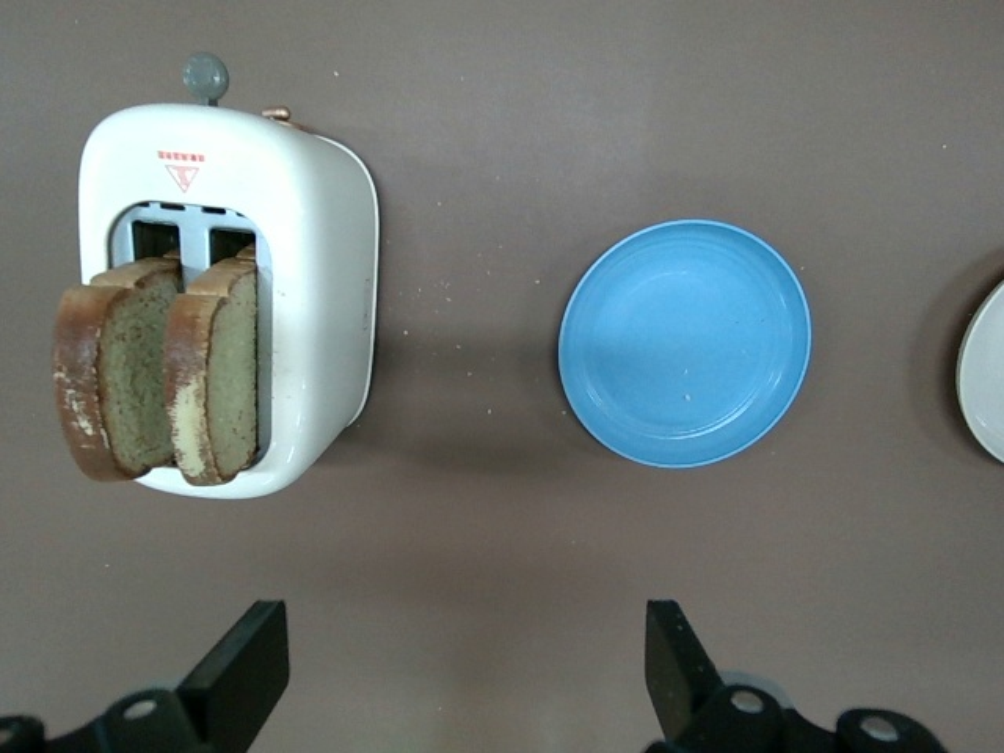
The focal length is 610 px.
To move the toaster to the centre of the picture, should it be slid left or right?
right

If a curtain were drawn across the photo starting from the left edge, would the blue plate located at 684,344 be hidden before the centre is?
no

